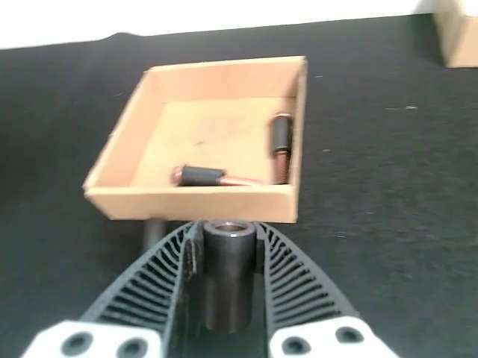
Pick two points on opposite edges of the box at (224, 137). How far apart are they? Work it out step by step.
Actual size: about 16.0 cm
Endpoints: (110, 136), (302, 139)
Apparent size = sqrt((302 - 110)^2 + (139 - 136)^2) = 192 px
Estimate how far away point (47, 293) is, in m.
0.266
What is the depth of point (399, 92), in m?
0.306
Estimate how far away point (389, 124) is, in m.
0.286
